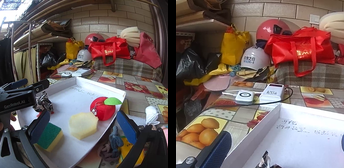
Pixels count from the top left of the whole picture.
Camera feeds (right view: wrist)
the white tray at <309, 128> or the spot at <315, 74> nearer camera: The white tray at <309, 128>.
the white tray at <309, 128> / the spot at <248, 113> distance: 169 millimetres.
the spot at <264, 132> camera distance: 259 millimetres.
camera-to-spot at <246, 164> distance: 186 millimetres.
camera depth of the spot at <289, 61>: 729 millimetres.
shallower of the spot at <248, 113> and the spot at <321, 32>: The spot at <248, 113>.
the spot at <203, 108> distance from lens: 878 millimetres.
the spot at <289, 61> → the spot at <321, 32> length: 278 millimetres.
